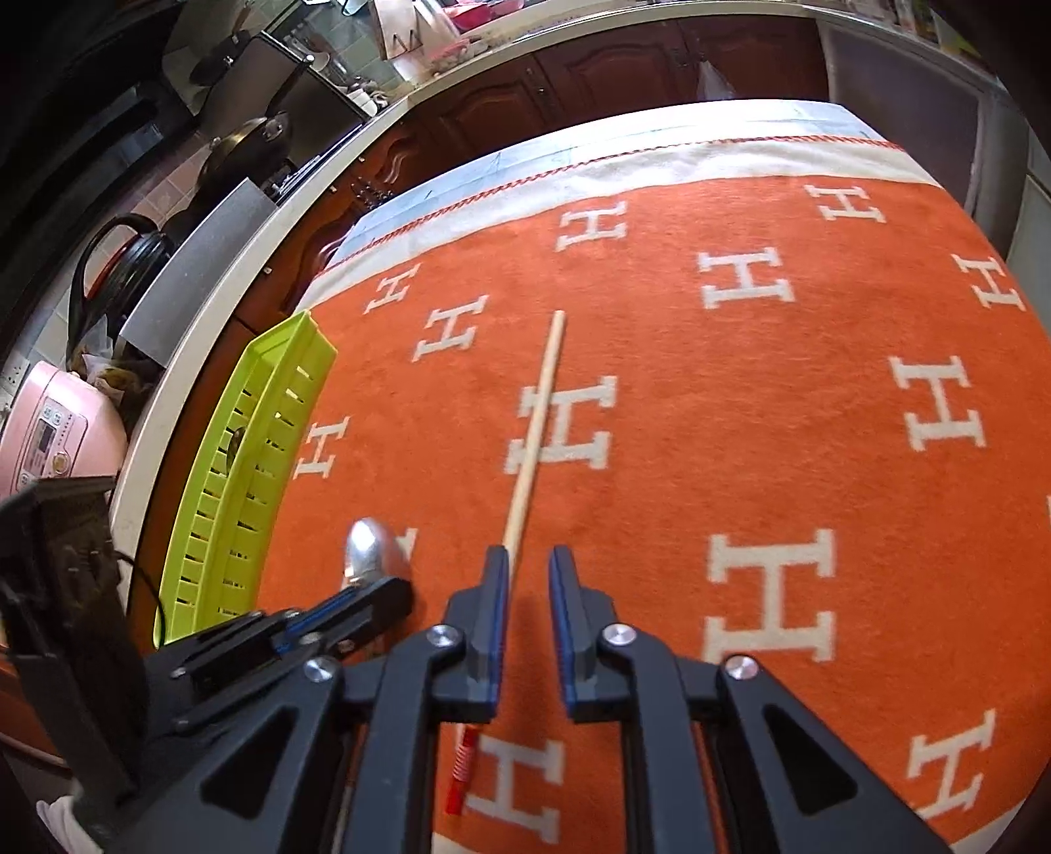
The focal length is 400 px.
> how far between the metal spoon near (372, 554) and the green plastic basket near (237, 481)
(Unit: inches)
5.3
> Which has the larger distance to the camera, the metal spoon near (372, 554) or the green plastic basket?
green plastic basket
